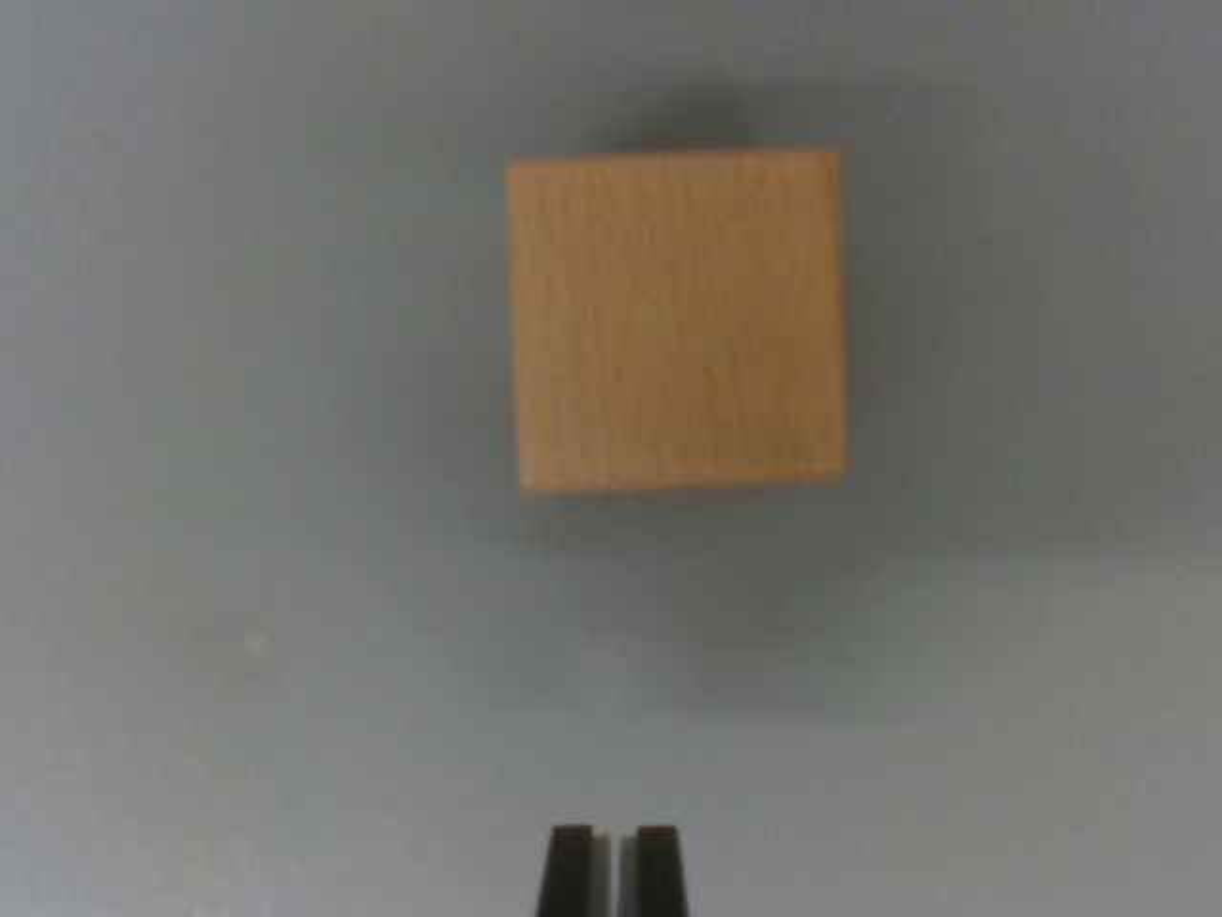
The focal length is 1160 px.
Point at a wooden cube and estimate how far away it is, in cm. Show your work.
Pixel: (680, 276)
Endpoints: (672, 154), (686, 484)
Size in the image = √((686 - 672)² + (484 - 154)²) = 330 px
True size ≈ 4.3 cm
Distance from the camera = focal length · true size / size in the image = 1160 · 4.3 / 330 = 15.1 cm
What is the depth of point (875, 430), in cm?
20.1
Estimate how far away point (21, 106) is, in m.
0.19
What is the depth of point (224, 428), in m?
0.20
